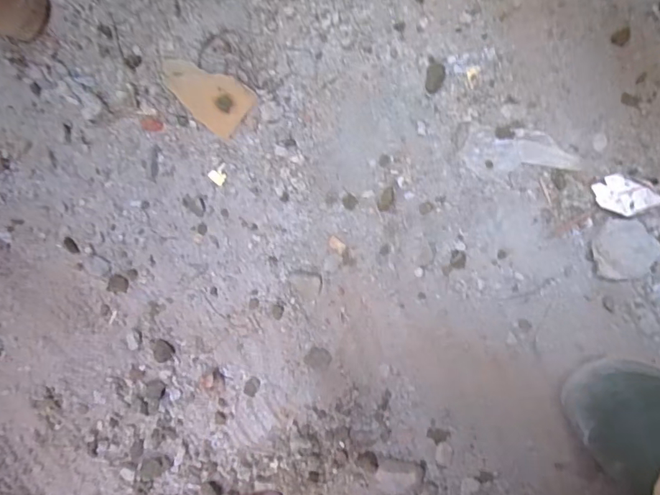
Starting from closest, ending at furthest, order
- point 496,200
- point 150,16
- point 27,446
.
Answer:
1. point 496,200
2. point 150,16
3. point 27,446

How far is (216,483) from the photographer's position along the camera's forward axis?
54.4 centimetres

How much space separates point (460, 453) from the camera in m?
0.482

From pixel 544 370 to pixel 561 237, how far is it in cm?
13.2

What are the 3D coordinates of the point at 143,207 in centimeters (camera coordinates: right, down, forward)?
(-20.2, -4.4, 53.8)

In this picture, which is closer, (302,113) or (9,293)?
(302,113)

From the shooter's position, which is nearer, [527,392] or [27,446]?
[527,392]

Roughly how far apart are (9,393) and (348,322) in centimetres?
40.9

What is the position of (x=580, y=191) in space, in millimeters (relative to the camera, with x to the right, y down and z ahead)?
(236, -53, 437)

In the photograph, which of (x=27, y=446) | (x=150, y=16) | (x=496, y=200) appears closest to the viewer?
(x=496, y=200)

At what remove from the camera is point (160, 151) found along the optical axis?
528mm

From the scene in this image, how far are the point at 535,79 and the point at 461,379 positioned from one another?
0.996 ft

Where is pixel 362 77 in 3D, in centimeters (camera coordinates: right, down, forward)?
(3.4, -17.0, 47.8)

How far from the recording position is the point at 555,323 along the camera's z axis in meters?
0.453

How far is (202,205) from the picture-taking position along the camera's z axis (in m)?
0.525

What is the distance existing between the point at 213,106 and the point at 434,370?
0.355m

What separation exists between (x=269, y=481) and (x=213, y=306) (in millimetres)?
205

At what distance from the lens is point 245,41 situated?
495 mm

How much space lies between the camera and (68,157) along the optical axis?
0.540 m

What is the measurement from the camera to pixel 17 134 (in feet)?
1.792

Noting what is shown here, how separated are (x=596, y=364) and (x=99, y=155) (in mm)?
545

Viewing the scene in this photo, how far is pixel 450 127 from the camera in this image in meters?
0.462

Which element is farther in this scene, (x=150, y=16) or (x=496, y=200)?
(x=150, y=16)
